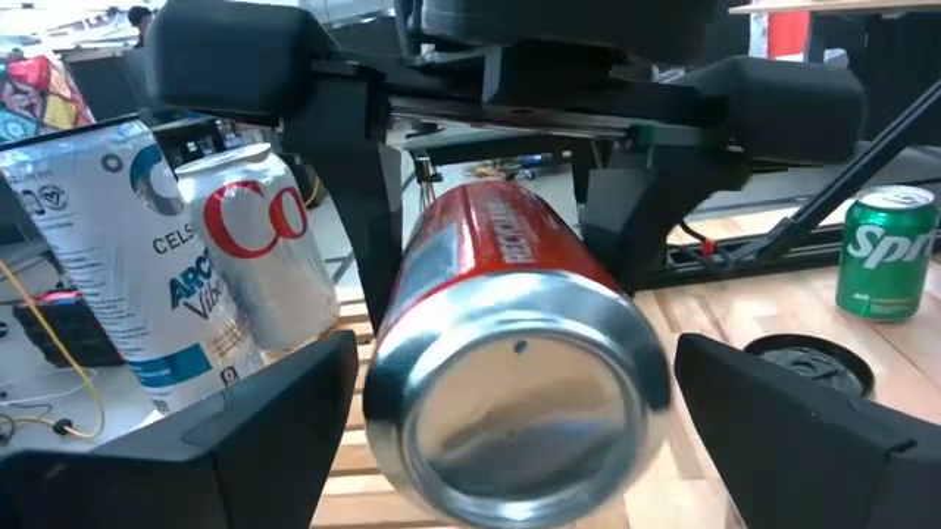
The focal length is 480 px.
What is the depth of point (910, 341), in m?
0.436
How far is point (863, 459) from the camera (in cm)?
6.1
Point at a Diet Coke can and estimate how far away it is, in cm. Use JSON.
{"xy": [237, 184], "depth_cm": 26.1}
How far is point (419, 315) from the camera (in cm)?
8.4
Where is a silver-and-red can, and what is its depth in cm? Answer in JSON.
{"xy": [518, 394], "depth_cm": 8.1}
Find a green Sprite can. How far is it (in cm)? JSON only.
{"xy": [890, 228], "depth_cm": 42.2}
